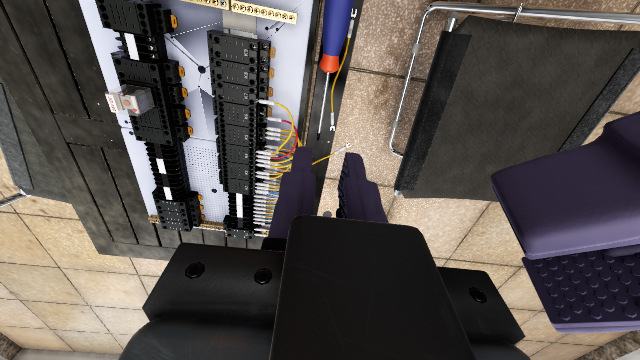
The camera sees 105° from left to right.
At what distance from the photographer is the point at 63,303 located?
152.7 cm

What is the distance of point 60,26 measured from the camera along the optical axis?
0.917ft

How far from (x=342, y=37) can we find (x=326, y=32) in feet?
0.059

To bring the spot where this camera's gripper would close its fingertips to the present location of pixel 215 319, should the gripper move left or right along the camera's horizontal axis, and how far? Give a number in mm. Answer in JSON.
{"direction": "left", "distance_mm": 28}

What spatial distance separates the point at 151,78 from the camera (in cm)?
26.7

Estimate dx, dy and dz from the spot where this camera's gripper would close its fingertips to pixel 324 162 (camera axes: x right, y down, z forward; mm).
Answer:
(3, -20, 225)

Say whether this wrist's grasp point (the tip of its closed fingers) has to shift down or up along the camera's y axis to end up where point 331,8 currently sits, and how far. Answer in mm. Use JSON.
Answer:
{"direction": "up", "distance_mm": 164}

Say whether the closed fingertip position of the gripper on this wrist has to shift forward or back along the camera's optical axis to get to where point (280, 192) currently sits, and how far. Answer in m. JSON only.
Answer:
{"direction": "back", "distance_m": 0.048}

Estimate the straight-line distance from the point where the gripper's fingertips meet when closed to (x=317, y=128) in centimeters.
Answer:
20.3

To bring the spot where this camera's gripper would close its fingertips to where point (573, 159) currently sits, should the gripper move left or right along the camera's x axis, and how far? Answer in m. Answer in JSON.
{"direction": "right", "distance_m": 0.067}

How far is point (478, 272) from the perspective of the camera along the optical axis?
3.02 inches

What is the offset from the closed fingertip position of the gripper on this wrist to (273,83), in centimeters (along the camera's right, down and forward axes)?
(-6.0, -10.9, 13.9)

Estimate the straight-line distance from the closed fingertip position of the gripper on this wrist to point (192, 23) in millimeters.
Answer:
236

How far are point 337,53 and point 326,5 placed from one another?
1.81 inches

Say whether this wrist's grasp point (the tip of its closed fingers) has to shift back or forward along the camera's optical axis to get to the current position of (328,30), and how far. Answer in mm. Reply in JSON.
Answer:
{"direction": "forward", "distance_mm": 101}

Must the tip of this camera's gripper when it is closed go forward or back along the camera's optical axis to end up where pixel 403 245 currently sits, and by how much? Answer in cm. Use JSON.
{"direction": "back", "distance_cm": 10.6}

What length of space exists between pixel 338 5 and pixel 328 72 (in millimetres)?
66

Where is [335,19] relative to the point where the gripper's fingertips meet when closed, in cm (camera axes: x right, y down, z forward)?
(1.2, -15.6, 9.3)

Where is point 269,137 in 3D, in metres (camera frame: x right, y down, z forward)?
(-0.067, -0.057, 0.327)

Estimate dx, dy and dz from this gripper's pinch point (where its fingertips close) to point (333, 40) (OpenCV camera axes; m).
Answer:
(0.011, -0.143, 0.106)
